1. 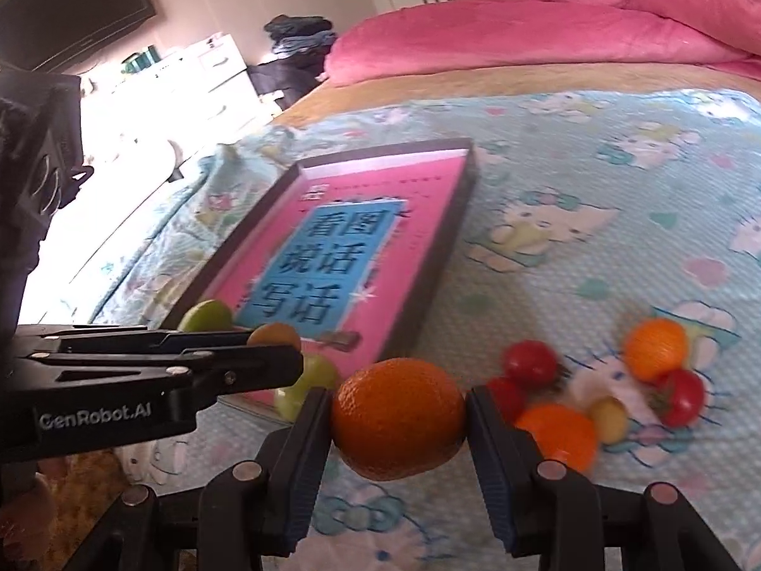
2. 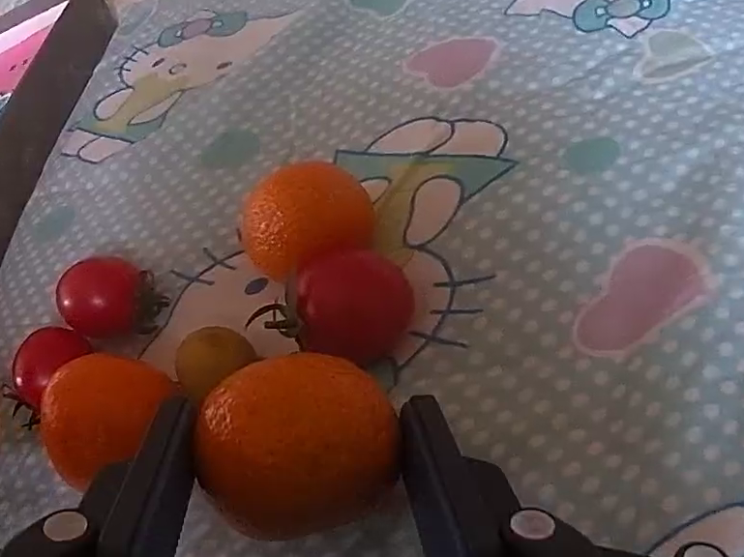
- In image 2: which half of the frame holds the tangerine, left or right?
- left
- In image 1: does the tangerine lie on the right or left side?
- right
